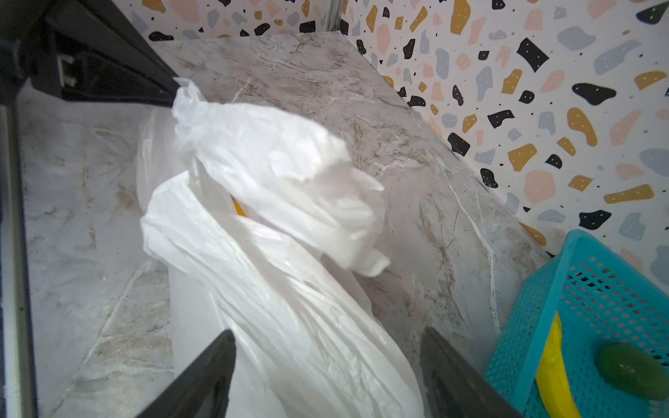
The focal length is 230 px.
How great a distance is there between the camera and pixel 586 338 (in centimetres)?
37.2

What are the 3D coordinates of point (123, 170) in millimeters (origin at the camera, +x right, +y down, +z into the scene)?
(-301, -49, 341)

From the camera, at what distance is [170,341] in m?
0.257

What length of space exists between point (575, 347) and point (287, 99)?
64.6 centimetres

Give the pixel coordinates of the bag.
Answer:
(289, 326)

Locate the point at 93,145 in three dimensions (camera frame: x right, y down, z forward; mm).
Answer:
(-354, -86, 350)

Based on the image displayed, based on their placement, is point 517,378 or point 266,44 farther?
point 266,44

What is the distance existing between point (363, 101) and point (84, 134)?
517mm

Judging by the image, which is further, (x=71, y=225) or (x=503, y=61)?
(x=503, y=61)

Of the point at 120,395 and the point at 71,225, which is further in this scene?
the point at 71,225

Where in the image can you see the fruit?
(239, 208)

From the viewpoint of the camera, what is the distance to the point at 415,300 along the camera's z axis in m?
0.344

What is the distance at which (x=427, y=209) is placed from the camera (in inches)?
17.20

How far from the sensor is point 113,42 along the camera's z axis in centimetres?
14.0

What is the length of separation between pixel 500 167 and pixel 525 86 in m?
0.149

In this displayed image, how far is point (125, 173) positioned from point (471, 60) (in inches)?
25.61

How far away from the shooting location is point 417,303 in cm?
34.2

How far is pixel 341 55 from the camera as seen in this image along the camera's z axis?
64.5 centimetres

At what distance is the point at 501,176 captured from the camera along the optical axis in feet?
1.665
